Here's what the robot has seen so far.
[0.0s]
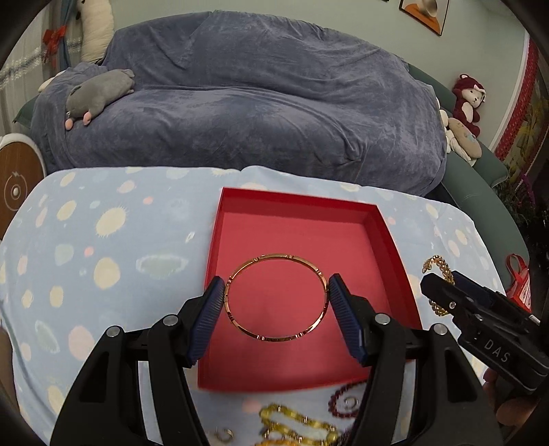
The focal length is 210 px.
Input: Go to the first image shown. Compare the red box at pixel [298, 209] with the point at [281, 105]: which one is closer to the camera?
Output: red box at pixel [298, 209]
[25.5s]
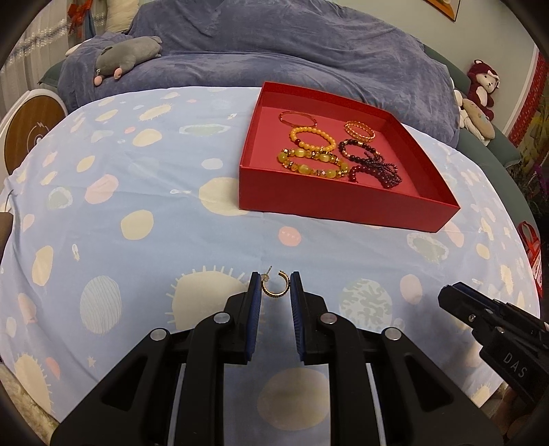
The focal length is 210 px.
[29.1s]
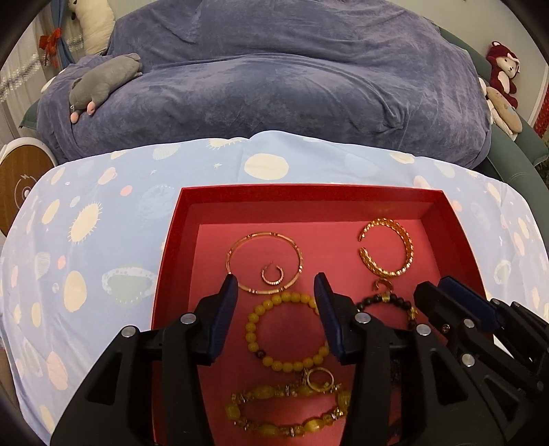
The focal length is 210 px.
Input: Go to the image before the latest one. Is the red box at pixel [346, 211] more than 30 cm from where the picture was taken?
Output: no
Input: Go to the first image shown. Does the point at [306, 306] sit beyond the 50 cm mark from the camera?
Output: no
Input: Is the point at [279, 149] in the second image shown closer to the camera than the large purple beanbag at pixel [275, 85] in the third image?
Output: yes
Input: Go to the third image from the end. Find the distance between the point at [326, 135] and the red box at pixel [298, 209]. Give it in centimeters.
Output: 58.2
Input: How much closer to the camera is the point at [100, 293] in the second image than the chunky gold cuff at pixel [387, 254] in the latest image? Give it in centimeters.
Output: 5.5
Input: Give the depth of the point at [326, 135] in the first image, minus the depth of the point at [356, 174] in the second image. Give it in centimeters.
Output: 51.9
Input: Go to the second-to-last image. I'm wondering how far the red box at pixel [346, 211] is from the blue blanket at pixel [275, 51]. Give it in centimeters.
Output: 115.5
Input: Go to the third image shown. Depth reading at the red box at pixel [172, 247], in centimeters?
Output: 13.3
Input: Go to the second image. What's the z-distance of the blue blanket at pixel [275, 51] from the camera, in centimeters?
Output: 87.5
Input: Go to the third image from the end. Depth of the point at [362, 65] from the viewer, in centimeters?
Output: 95.6
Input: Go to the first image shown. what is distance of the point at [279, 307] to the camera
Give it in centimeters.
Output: 23.2
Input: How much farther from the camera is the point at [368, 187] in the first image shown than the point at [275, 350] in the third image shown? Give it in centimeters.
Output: 30.2
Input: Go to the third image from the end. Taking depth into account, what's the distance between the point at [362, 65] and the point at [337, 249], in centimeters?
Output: 128.8
